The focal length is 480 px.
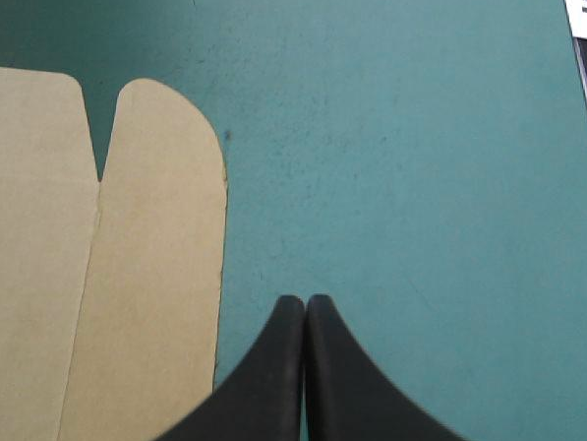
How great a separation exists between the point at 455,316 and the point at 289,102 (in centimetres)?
22.1

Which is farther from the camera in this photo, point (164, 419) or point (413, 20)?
point (413, 20)

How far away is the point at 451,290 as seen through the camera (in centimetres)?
37.7

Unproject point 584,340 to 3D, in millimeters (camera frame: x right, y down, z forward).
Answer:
(218, 89, 369)

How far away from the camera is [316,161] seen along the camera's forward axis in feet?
1.329

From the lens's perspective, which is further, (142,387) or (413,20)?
(413,20)

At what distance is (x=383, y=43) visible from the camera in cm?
44.2

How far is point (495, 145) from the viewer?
0.415m

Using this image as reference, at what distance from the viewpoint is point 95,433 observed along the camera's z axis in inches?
13.25

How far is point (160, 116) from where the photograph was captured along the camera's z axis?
41.2 cm

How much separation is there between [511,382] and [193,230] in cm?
26.2

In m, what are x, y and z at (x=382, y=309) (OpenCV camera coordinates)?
(0.068, 0.067, 0.370)

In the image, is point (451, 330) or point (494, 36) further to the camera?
point (494, 36)

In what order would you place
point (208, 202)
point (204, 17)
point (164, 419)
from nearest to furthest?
point (164, 419) → point (208, 202) → point (204, 17)

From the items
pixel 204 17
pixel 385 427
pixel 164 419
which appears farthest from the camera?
pixel 204 17

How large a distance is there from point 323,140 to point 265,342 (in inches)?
13.03

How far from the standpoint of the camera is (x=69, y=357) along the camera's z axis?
1.153 feet

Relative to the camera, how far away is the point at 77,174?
0.394m

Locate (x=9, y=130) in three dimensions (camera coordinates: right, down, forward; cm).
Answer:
(-23.4, -7.4, 40.3)

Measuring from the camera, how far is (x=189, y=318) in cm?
36.3

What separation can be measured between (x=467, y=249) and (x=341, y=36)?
0.725 feet

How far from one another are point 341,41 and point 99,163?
9.36 inches

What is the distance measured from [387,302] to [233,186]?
0.500ft
